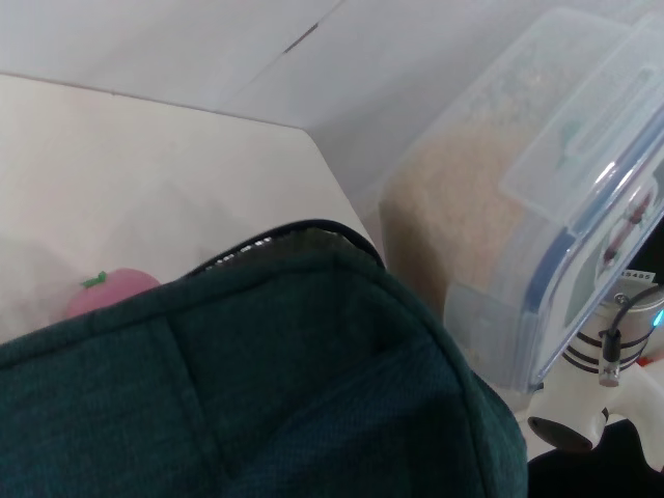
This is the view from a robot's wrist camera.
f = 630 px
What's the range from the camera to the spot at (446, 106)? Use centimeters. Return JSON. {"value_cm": 106.9}
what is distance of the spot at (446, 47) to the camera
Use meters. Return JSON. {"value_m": 0.817}
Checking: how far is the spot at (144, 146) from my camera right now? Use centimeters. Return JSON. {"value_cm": 54.0}
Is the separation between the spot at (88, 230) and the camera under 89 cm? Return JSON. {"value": true}
